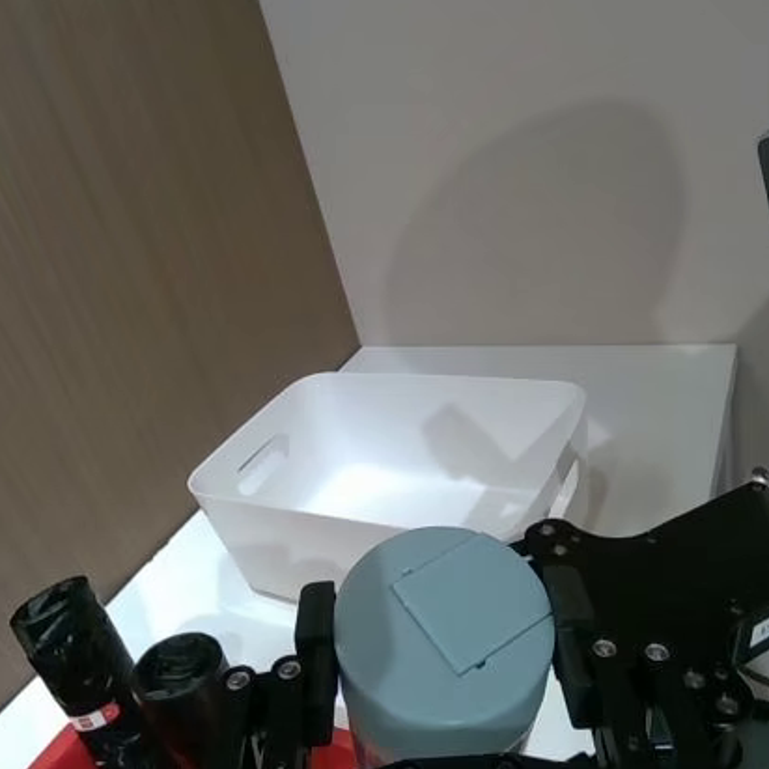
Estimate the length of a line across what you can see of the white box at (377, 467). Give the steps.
Physical size ≈ 31.6 cm
Endpoints: (206, 513), (583, 412)
Apparent size = √((583 - 206)² + (513 - 412)²) = 390 px
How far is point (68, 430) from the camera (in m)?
0.640
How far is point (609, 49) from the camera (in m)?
0.699
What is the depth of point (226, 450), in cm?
64.1
